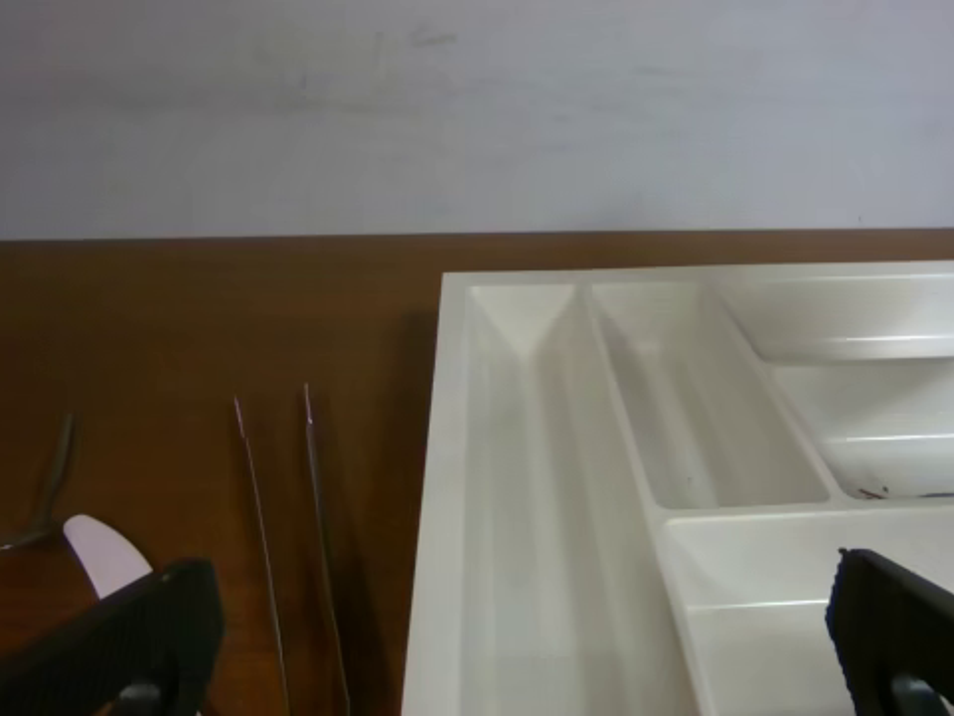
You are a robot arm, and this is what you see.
Suppose the thin metal utensil near (40,528) stays put and the thin steel utensil handle near (311,428) gets nudged away from it. Seen from the camera, does the thin steel utensil handle near (311,428) slide left or right?
right
Suppose the thin steel utensil handle near (311,428) stays put and the thin metal utensil near (40,528) gets nudged away from it. Seen from the camera, does the thin metal utensil near (40,528) slide left or right?
left
